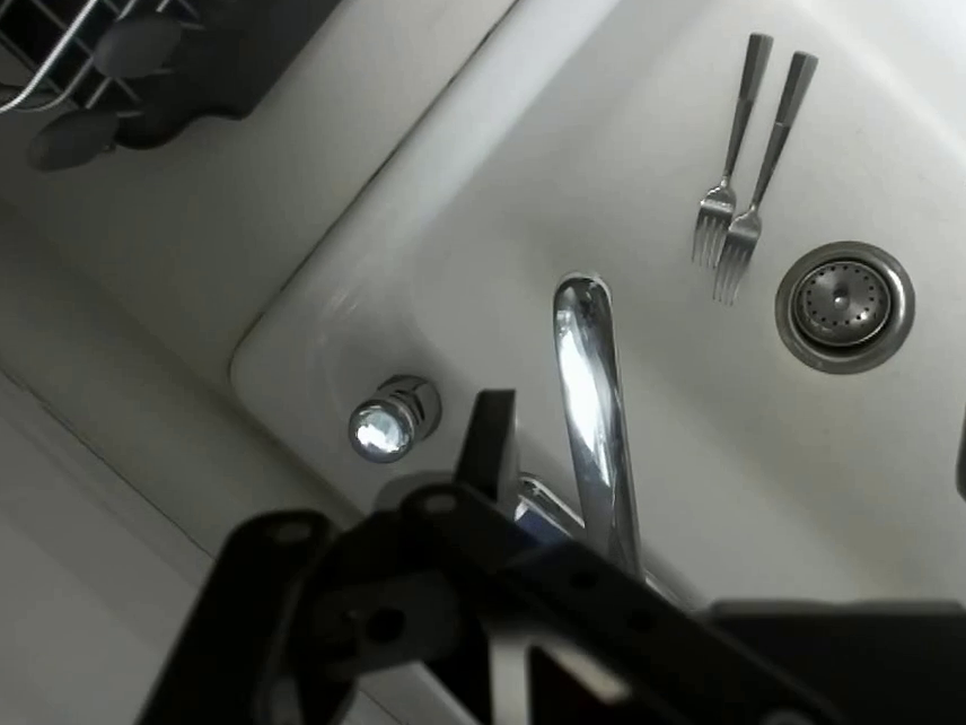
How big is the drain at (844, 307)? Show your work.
Actual size: about 11.3 cm
Opposite edges: (775, 307), (913, 307)
Size in the image = 913 - 775 = 138 px
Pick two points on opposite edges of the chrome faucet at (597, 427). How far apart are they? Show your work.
Actual size: about 2.5 cm
Opposite edges: (568, 431), (624, 424)
Size in the image = sqrt((624 - 568)^2 + (431 - 424)^2) = 56 px
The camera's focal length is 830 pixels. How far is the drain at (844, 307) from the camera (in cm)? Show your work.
Distance from the camera = focal length * actual size / size in the image = 830 * 11.3 / 138 = 68.0 cm
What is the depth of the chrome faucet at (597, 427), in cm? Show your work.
Distance from the camera = focal length * actual size / size in the image = 830 * 2.5 / 56 = 37.1 cm
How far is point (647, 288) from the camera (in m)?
0.71
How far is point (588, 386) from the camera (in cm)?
36.3
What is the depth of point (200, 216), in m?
0.55
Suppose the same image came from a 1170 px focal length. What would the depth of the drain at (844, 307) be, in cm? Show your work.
Distance from the camera = focal length * actual size / size in the image = 1170 * 11.3 / 138 = 95.8 cm
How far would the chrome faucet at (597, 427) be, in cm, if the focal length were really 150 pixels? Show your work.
Distance from the camera = focal length * actual size / size in the image = 150 * 2.5 / 56 = 6.7 cm
